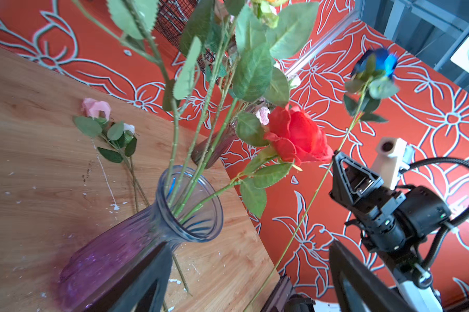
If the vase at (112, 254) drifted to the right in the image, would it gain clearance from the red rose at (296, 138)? No
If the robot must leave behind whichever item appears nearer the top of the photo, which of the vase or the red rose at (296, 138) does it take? The vase
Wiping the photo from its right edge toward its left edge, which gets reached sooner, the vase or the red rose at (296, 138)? The red rose
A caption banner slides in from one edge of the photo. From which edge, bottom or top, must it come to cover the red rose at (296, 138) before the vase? Top
